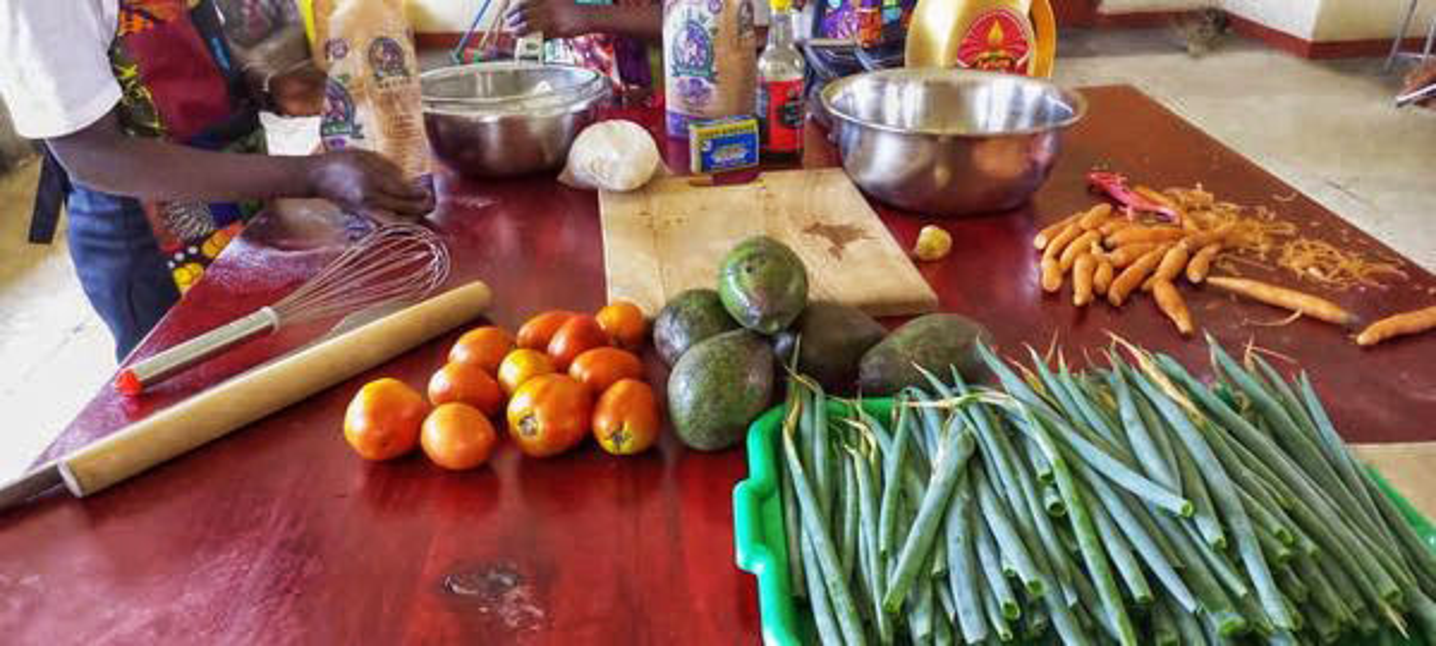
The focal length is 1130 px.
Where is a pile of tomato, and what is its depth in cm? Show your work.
Position in the image: (520, 391)
Edge pixels: (345, 429), (642, 367)
Apparent size = sqrt((642 - 345)^2 + (429 - 367)^2) = 303 px
Real size: about 24.4 cm
Depth = focal length * real size / apparent size = 1130 * 24.4 / 303 = 91.0 cm
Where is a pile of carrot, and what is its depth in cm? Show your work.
Position in the image: (1128, 259)
Edge pixels: (1035, 245), (1339, 307)
Apparent size = sqrt((1339 - 1035)^2 + (307 - 245)^2) = 310 px
Real size: about 32.2 cm
Depth = focal length * real size / apparent size = 1130 * 32.2 / 310 = 117.4 cm
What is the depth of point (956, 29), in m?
1.505
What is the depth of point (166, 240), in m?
1.389
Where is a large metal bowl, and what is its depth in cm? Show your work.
Position in the image: (948, 137)
Edge pixels: (834, 132), (1059, 139)
Apparent size = sqrt((1059 - 834)^2 + (139 - 132)^2) = 225 px
Real size: about 25.8 cm
Depth = focal length * real size / apparent size = 1130 * 25.8 / 225 = 129.6 cm
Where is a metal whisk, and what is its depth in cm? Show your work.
Position in the image: (317, 297)
Edge pixels: (116, 386), (443, 245)
Apparent size = sqrt((443 - 116)^2 + (386 - 245)^2) = 356 px
Real size: about 37.4 cm
Depth = focal length * real size / apparent size = 1130 * 37.4 / 356 = 118.7 cm
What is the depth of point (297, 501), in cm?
87.2
